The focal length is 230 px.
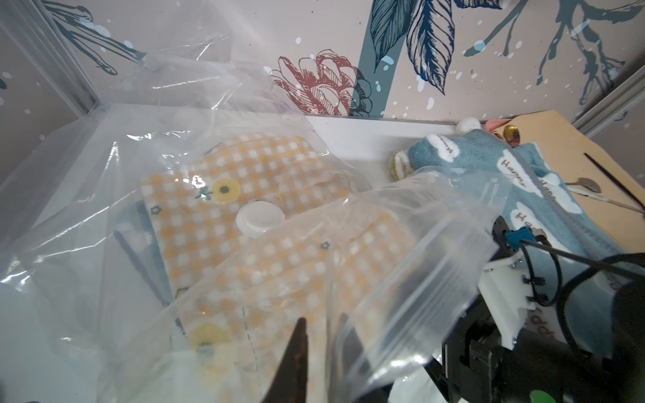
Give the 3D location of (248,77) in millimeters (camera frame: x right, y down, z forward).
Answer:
(-150, -232, 467)

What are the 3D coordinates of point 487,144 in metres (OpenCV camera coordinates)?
(0.278, -0.082, 0.377)

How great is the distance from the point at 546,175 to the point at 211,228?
1.690 feet

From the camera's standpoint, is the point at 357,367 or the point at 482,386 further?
the point at 482,386

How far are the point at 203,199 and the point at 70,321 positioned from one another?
0.616 ft

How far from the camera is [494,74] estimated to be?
0.520 m

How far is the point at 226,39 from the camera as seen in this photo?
16.41 inches

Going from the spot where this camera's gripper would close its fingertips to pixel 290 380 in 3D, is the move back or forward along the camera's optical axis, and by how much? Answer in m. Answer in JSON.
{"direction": "back", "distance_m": 0.031}

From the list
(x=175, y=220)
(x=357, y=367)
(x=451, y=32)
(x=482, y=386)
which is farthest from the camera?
(x=451, y=32)

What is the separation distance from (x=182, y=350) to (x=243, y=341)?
2.41 inches

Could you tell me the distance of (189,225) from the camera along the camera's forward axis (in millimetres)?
285

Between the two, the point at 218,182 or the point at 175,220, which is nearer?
the point at 175,220

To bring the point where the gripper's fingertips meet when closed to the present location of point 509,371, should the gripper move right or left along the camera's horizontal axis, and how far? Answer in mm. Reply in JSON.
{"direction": "right", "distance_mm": 139}

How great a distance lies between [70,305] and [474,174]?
543 mm

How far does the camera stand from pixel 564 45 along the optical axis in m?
0.487

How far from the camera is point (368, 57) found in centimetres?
46.8

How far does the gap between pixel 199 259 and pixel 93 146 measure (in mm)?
312

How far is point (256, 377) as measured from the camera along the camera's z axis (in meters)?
0.207

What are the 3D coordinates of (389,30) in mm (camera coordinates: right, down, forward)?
(133, -300, 434)

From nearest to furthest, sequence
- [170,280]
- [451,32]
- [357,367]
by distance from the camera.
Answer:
[357,367], [170,280], [451,32]

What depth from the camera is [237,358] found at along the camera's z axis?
21.3cm

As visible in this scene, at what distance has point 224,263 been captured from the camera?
0.259 metres

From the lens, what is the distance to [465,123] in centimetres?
50.1

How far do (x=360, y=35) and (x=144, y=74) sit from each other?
1.415ft

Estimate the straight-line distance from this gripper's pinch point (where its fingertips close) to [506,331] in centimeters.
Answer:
16.1

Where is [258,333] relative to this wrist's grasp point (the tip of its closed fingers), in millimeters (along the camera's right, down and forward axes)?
(-61, 76, 128)
